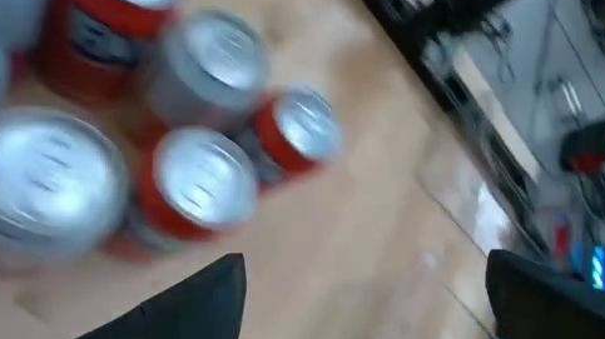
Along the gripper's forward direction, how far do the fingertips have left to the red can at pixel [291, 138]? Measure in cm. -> 16.4 centimeters.
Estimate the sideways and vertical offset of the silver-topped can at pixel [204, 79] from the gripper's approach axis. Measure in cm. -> Left by 8.3 centimeters, then up by 4.3 centimeters.
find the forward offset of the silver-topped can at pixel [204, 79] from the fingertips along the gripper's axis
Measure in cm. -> 15.0 centimeters.
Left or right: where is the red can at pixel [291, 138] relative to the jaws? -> Left.
